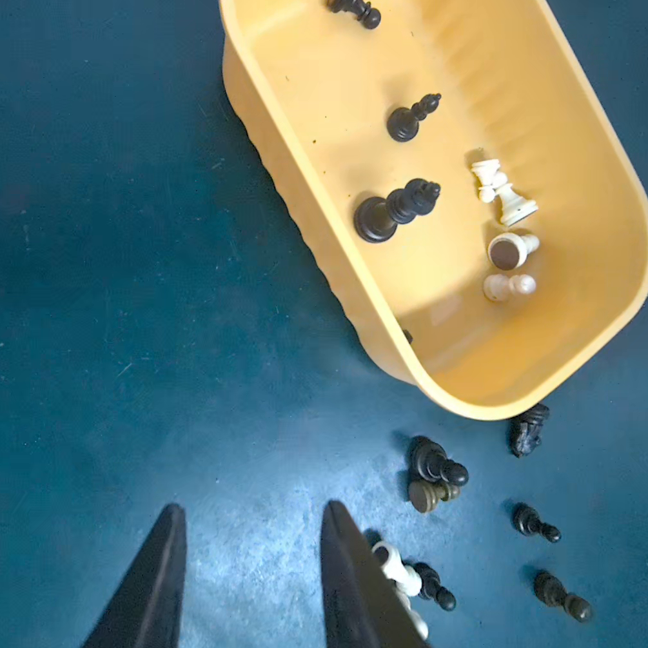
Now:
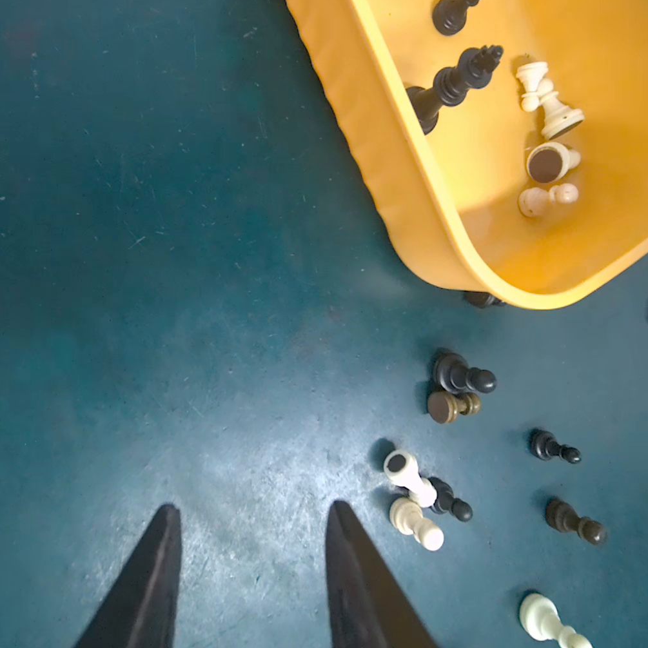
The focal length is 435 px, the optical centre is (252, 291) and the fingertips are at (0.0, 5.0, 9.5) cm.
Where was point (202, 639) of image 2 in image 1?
out of view
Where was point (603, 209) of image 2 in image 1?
[563, 296]
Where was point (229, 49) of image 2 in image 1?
[199, 181]
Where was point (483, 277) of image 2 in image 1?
[432, 393]
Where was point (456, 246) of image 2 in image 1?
[405, 363]
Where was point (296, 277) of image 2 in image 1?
[274, 385]
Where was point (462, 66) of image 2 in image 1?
[407, 194]
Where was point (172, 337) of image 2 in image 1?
[161, 455]
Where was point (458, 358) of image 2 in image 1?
[434, 447]
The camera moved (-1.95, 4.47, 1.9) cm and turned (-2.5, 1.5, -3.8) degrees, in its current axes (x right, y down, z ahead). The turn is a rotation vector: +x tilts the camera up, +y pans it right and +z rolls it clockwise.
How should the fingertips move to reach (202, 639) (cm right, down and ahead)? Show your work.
Match in image 1: out of view, so can't triangulate
Estimated depth ~ 20.0 cm
Right of the camera ~ -2.3 cm
Down from the camera ~ 15.0 cm
From the fingertips = (right, down, depth) - fingertips = (-2.3, 15.0, 20.0) - (0.0, 5.0, 9.5) = (-2.3, 10.0, 10.5) cm
Would closing now pinch that exact spot? no
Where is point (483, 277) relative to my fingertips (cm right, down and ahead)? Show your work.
Match in image 1: (432, 393)
Lens distortion: small
Corrected for the turn = (432, 393) rotated by (2.5, -1.5, 3.8) degrees = (411, 383)
Shift in y = 383 - 277 = 106 px
Pixels from centre = 383 - 291 = 92 px
Depth = (focal length * move down - pixels from centre * move ahead) / shift = (435 * 4.47 - 92 * 1.9) / 106 = (1944.45 - 174.8) / 106 = 1769.65 / 106 = 16.7 cm
Right of the camera = (x - centre x) * depth / focal length = (483 - 252) * 16.7 / 435 = 8.9 cm
Down from the camera = (y - centre y) * depth / focal length = (277 - 291) * 16.7 / 435 = -0.5 cm
From the fingertips = (right, down, depth) - fingertips = (8.9, -0.5, 16.7) - (0.0, 5.0, 9.5) = (8.9, -5.5, 7.2) cm
Would closing now pinch that exact spot? no
